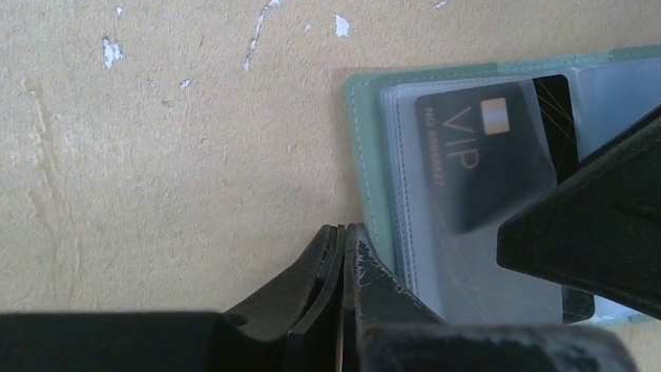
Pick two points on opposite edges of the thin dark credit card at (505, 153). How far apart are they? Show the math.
Physical span ≈ 5.2 cm
Endpoints: (424, 166), (575, 142)
Apparent span = √((575 - 424)² + (166 - 142)²) = 153 px
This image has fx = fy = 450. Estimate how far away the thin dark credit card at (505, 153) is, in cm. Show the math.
Depth = focal length × physical span / apparent span = 450 × 5.2 / 153 = 15.3 cm
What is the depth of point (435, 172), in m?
0.15
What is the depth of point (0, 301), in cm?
13.2
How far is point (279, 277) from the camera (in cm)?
9.5
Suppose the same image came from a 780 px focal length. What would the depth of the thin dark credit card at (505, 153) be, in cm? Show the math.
Depth = focal length × physical span / apparent span = 780 × 5.2 / 153 = 26.5 cm
